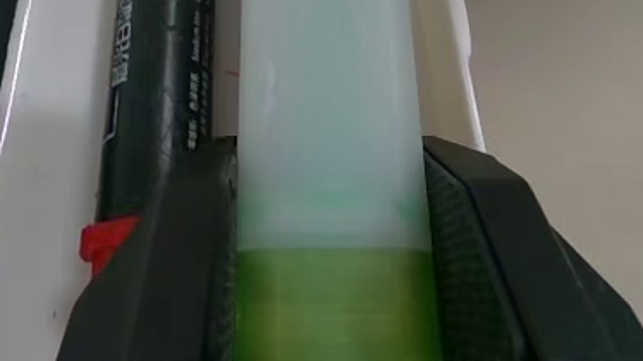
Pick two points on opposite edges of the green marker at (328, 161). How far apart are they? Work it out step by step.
Actual size ≈ 2.5 cm
Edges: (239, 161), (422, 161)
Size in pixels = 422 − 239 = 183 px
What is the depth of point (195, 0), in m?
0.12
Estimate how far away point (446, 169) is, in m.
0.09
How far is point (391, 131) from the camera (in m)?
0.09
